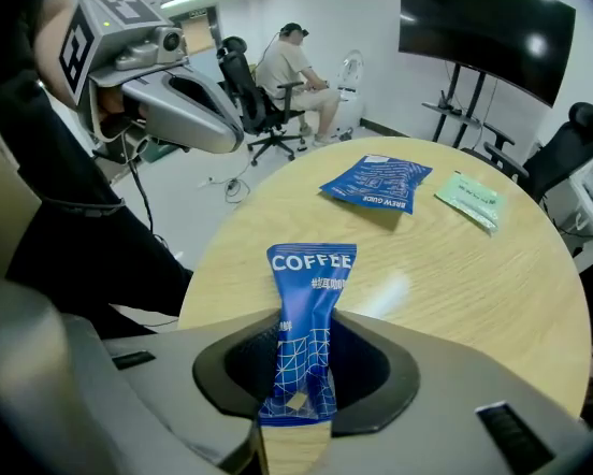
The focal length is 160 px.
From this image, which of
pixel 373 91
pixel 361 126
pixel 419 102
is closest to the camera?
pixel 419 102

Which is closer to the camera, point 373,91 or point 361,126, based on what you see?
point 373,91

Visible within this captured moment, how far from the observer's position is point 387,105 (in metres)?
1.60

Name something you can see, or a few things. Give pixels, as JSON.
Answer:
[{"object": "blue coffee sachet", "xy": [307, 316]}]

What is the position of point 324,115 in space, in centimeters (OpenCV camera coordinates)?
(33.2, -147.0, 162.5)

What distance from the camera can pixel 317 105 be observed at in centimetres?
148.8

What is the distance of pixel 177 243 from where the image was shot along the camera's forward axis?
1378 millimetres

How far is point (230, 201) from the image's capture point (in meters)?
1.55

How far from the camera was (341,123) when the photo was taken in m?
1.96

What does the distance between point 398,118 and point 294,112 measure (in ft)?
4.57

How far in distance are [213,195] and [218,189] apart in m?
0.09

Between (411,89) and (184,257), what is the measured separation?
3.06 metres

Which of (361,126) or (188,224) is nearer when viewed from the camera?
(188,224)

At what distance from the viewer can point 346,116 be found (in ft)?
6.24

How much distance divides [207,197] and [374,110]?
8.367 feet

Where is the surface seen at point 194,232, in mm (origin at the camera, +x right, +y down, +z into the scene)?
(-965, -35, 1407)

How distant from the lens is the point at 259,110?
1320mm

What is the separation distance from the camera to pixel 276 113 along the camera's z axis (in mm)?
1456
